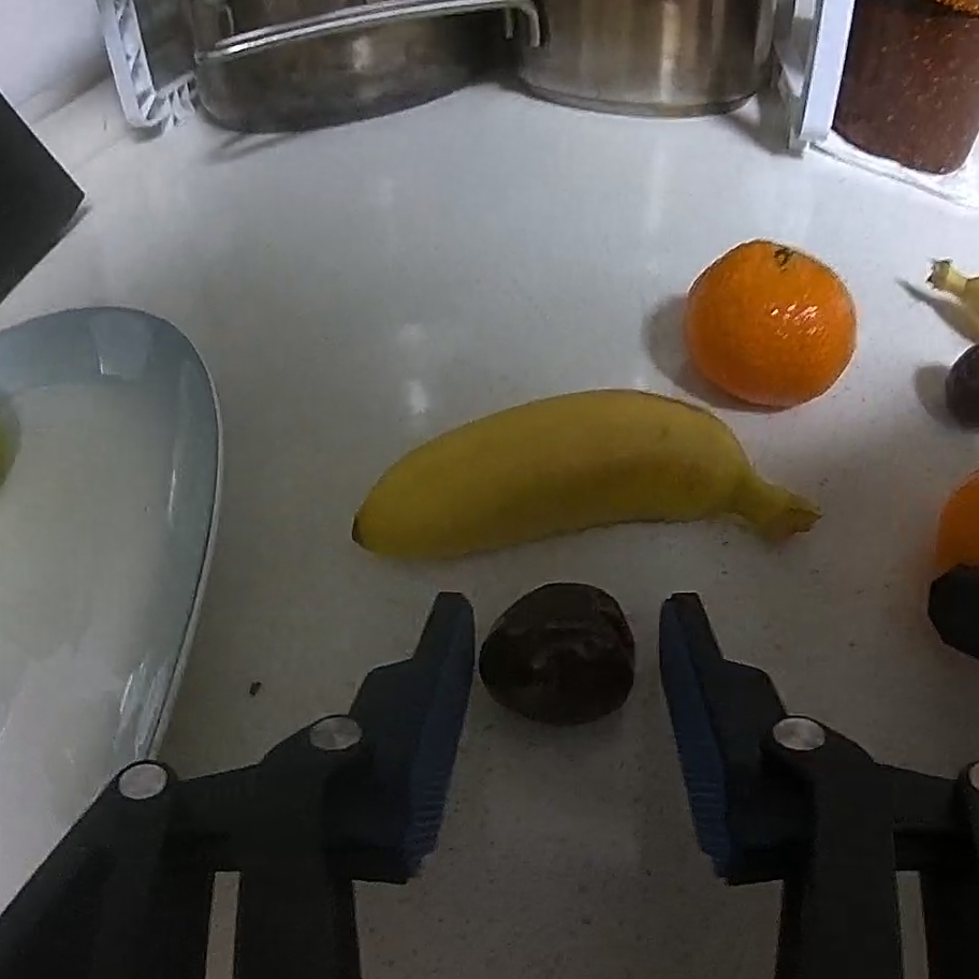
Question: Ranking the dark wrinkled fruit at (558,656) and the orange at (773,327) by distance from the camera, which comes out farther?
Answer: orange

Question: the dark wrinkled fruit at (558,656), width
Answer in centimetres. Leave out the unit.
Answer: 2.7

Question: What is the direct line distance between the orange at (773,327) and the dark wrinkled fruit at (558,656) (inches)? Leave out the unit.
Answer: 3.8

